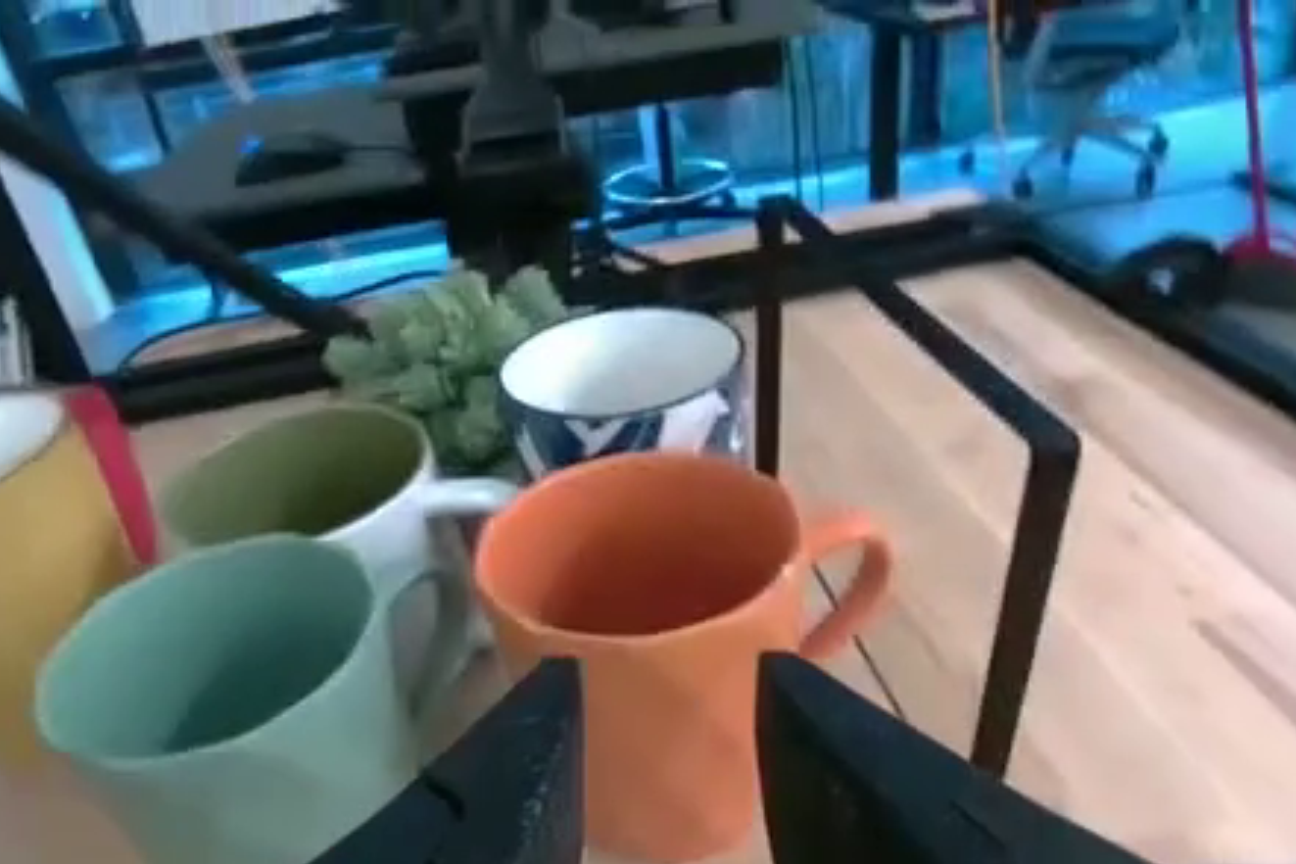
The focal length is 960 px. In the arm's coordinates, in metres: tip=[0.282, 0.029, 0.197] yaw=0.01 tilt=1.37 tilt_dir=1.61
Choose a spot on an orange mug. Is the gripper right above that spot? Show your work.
Orange mug: at (645, 556)
Spot straight below the gripper: below the picture
Error right in the picture: about -0.005 m
Error up in the picture: about 0.163 m
Picture right, in the arm's axes = (cos(yaw), sin(yaw)) = (cos(0.01), sin(0.01)) = (1.000, 0.010)
Picture up, in the arm's axes = (-sin(yaw), cos(yaw)) = (-0.010, 1.000)
Move = error right * picture right + error up * picture up = -0.005 * (1.000, 0.010) + 0.163 * (-0.010, 1.000) = (-0.007, 0.163) m
Goal = tip + move = (0.282, 0.029) + (-0.007, 0.163) = (0.275, 0.192) m
Distance to move = sqrt((-0.007)^2 + 0.163^2) = 0.163 m
Lined up (within 0.02 m)? 0.163 >= 0.02, so no
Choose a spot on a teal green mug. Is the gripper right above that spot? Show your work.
Teal green mug: at (227, 762)
Spot straight below the gripper: below the picture
Error right in the picture: about -0.101 m
Error up in the picture: about 0.068 m
Picture right, in the arm's axes = (cos(yaw), sin(yaw)) = (cos(0.01), sin(0.01)) = (1.000, 0.010)
Picture up, in the arm's axes = (-sin(yaw), cos(yaw)) = (-0.010, 1.000)
Move = error right * picture right + error up * picture up = -0.101 * (1.000, 0.010) + 0.068 * (-0.010, 1.000) = (-0.102, 0.067) m
Goal = tip + move = (0.282, 0.029) + (-0.102, 0.067) = (0.180, 0.096) m
Distance to move = sqrt((-0.102)^2 + 0.067^2) = 0.122 m
Lined up (within 0.02 m)? 0.122 >= 0.02, so no
